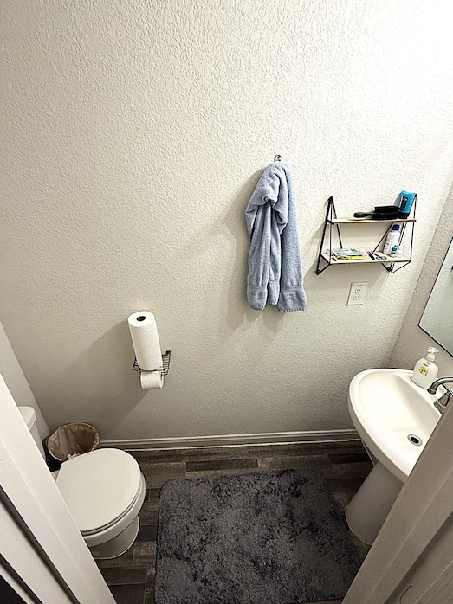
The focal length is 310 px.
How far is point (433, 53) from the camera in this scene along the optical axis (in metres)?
1.05

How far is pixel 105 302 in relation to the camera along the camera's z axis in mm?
1352

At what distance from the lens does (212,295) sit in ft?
4.62

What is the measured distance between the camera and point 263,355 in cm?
161

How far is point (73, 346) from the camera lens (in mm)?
1450

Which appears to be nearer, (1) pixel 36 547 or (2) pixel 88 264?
(1) pixel 36 547

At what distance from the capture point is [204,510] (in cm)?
158

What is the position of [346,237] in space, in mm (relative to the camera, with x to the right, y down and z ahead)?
(509, -279, 1354)

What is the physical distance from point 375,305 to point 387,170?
2.03 ft

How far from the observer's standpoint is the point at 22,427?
1.53 ft

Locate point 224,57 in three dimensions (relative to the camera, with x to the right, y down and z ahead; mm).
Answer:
(-9, -794, 984)

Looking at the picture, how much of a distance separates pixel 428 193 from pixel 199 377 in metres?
1.32

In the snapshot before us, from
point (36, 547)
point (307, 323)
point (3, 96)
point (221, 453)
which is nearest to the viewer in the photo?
point (36, 547)

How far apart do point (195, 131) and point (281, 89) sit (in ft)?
1.05

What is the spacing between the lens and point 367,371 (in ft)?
4.74

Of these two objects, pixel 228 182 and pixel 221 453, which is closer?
pixel 228 182

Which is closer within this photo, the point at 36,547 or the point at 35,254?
the point at 36,547

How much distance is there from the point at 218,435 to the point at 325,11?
77.4 inches

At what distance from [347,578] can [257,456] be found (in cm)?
65

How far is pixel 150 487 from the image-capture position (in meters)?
1.68

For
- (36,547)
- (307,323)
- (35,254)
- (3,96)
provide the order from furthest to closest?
(307,323) → (35,254) → (3,96) → (36,547)

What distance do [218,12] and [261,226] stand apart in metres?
0.68

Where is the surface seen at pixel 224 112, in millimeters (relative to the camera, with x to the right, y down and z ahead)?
(-9, -661, 1058)
